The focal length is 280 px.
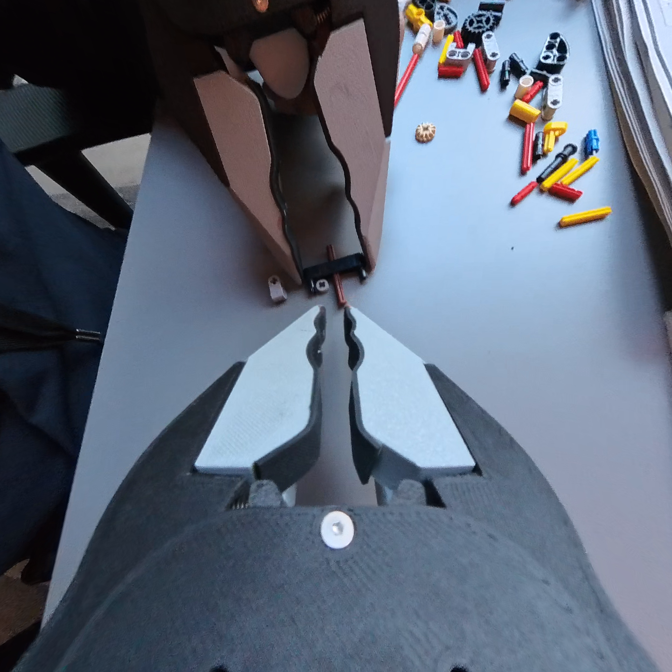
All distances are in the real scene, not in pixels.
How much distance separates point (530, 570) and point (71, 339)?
0.273m

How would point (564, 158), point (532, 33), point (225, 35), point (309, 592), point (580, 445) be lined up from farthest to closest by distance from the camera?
1. point (532, 33)
2. point (564, 158)
3. point (580, 445)
4. point (225, 35)
5. point (309, 592)

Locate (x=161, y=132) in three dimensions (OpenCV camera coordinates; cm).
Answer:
(-14.5, -16.8, 23.3)

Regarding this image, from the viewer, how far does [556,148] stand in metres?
0.167

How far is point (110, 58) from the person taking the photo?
0.222 m

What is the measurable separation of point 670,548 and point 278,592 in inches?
7.00

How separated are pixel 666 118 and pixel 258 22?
19.8 centimetres

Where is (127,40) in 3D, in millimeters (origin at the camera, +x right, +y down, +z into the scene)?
(-154, -219, 209)

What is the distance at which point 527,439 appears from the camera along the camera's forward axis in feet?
0.456

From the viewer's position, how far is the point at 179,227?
0.687 ft

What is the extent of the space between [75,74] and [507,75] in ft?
1.090

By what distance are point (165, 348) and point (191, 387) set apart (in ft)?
0.115

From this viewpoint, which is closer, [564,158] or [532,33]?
[564,158]

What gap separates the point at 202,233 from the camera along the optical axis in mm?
204

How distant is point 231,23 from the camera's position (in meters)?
0.106

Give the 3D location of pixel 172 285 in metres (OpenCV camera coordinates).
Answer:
(-0.115, -0.036, 0.199)

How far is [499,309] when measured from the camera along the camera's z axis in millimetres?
154

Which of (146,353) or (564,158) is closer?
(564,158)

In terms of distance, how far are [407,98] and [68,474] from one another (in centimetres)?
35.8

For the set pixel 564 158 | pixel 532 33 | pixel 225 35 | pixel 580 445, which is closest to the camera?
pixel 225 35

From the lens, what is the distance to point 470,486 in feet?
0.199

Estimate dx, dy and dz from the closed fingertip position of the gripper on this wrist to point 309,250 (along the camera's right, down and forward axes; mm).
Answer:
(-17, -42, 32)

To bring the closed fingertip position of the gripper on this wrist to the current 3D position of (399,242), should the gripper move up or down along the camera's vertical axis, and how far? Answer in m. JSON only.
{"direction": "up", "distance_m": 0.044}

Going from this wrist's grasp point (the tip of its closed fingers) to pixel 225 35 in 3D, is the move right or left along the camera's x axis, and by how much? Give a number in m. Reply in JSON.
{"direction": "left", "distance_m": 0.043}

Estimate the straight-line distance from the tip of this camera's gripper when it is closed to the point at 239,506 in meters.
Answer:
0.107

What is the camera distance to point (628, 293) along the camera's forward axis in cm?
14.4

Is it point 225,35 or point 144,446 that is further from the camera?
point 144,446
